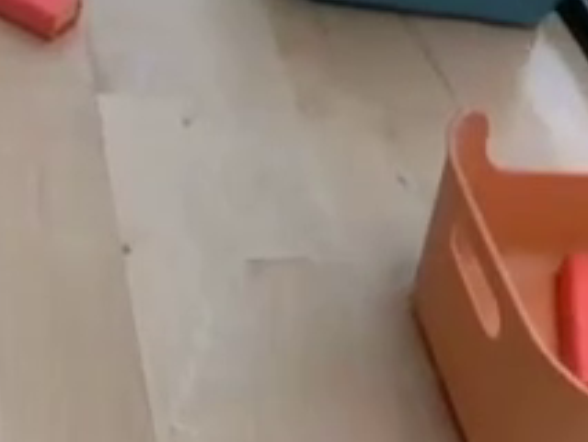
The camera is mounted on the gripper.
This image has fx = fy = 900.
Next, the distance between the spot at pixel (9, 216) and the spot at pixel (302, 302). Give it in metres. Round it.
0.11
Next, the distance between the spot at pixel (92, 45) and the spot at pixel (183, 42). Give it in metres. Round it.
0.04
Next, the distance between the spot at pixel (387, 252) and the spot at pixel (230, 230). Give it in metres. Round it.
0.07
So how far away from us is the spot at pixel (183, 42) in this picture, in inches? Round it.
18
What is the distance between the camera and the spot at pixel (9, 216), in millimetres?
351
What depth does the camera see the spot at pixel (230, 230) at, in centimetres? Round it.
37
